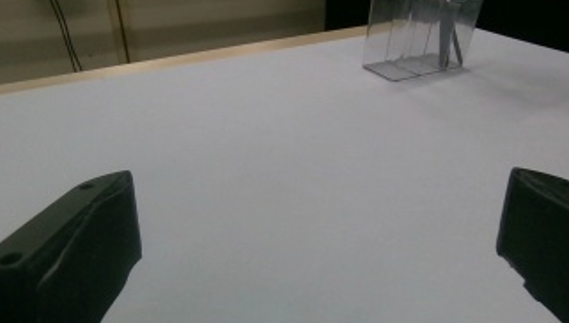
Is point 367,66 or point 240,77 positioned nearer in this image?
point 240,77

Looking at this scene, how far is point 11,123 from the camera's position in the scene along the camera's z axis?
330 millimetres

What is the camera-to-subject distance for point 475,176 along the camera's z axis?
0.297 m

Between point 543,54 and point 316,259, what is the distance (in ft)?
1.726

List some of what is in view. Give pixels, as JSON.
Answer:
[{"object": "clear plastic organiser", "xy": [419, 31]}]

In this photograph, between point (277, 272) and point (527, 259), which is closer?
point (527, 259)

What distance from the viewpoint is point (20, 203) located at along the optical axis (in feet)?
0.818

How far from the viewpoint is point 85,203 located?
72 mm

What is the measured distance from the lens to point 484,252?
0.760 feet

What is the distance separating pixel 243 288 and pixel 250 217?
0.054 m

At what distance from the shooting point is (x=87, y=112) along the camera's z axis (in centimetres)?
35.2

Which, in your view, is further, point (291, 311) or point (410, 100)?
point (410, 100)

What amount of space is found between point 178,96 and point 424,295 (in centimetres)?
29.2

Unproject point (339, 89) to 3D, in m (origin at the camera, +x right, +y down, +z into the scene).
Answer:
(0.060, -0.078, 0.419)

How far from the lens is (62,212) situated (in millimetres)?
69

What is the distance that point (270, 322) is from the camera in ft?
0.617

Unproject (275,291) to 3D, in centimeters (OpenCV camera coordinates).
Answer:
(-0.5, 6.8, 20.2)

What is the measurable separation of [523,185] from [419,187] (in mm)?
203
